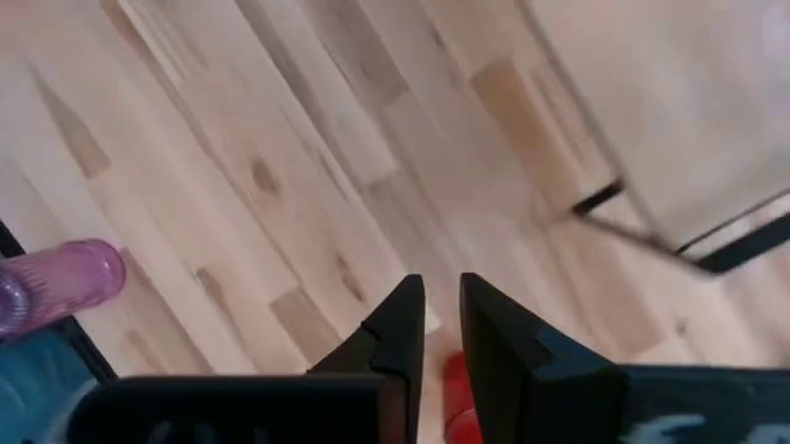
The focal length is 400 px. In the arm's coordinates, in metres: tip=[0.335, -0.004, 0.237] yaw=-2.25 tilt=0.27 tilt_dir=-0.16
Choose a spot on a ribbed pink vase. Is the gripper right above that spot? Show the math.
Ribbed pink vase: pixel (62, 279)
Going straight down, the gripper lands at: (453, 208)
Error right in the picture ≈ -0.319 m
Error up in the picture ≈ -0.057 m
Picture right, in the arm's axes = (cos(yaw), sin(yaw)) = (cos(-2.25), sin(-2.25)) = (-0.628, -0.778)
Picture up, in the arm's axes = (-sin(yaw), cos(yaw)) = (0.778, -0.628)
Move = error right × picture right + error up × picture up = -0.319 × (-0.628, -0.778) + (-0.057) × (0.778, -0.628) = (0.156, 0.284) m
New position = tip + move = (0.335, -0.004) + (0.156, 0.284) = (0.491, 0.280) m
Distance to move = √(0.156² + 0.284²) = 0.324 m
Lined up (within 0.02 m)? 0.324 ≥ 0.02, so no
